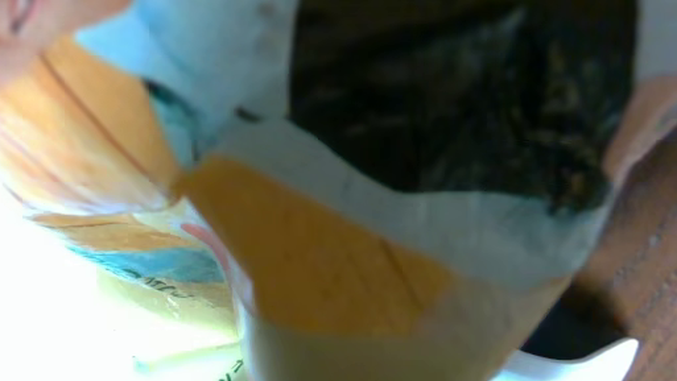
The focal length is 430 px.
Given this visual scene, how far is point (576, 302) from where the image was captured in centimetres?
15.5

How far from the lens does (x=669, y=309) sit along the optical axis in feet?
0.451

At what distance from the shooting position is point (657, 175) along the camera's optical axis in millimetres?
135

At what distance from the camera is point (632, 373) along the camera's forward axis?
0.478 ft

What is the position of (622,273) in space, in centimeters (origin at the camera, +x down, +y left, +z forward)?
(2.8, -9.4, 14.5)

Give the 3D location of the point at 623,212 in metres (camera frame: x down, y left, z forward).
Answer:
(0.007, -0.092, 0.143)

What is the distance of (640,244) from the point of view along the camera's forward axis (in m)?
0.141

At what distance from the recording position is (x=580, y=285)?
6.05 inches

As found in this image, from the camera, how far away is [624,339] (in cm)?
14.2

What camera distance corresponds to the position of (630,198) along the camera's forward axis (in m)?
0.141

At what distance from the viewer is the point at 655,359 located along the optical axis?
0.463ft

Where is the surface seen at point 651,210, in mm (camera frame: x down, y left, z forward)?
(6, -97, 138)
